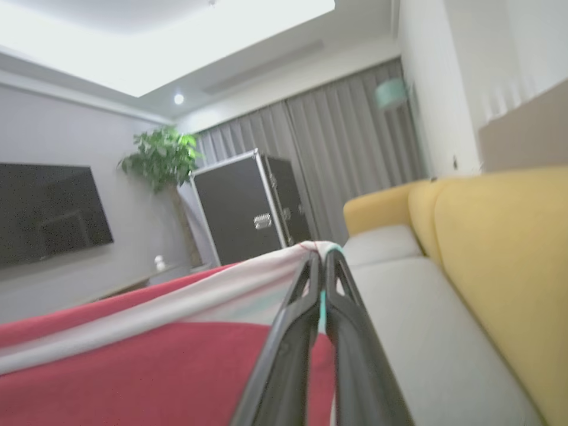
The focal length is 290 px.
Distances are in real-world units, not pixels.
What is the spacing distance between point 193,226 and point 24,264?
1768mm

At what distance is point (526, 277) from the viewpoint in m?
0.43

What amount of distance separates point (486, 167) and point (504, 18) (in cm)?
72.8

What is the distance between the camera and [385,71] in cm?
335.9

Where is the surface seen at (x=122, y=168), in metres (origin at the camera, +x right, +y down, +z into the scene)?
(-1.628, -0.446, 3.211)

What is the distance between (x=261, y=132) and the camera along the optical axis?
3.85 metres

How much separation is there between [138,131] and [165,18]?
1.38m

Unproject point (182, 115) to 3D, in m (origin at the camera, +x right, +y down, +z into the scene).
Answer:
(-1.317, -1.271, 4.123)

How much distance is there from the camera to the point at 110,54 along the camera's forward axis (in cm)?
285.4

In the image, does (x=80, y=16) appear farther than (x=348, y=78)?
No

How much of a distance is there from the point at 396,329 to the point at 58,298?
8.456 ft

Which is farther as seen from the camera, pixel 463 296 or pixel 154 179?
pixel 154 179

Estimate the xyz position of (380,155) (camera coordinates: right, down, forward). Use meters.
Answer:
(1.139, -0.679, 3.411)

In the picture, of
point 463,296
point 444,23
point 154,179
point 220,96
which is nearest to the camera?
point 463,296

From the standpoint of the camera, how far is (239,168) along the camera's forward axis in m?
2.71

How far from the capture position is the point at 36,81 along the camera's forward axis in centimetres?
259.1

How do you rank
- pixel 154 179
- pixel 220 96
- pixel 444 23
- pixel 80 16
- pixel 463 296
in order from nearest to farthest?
1. pixel 463 296
2. pixel 444 23
3. pixel 80 16
4. pixel 154 179
5. pixel 220 96

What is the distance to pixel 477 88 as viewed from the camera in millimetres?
1404

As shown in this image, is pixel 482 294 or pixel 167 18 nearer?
pixel 482 294

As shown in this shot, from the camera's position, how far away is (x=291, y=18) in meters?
2.73

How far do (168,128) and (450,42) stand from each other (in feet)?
9.37

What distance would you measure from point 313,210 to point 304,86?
1.48 metres

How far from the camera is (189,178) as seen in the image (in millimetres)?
3385
